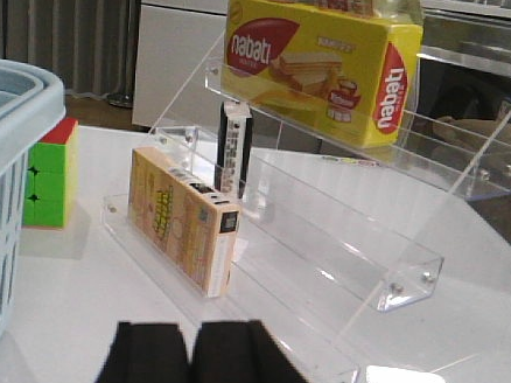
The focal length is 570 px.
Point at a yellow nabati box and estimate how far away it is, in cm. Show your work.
Location: (331, 71)
Opposite edges: (307, 125), (327, 10)
Size in pixels = sqrt((327 - 307)**2 + (125 - 10)**2) = 117 px
Actual size ~ 9.1 cm
Depth = focal length * actual size / size in pixels = 570 * 9.1 / 117 = 44.3 cm
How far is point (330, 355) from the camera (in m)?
0.44
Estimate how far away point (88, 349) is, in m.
0.42
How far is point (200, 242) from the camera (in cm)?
47.8
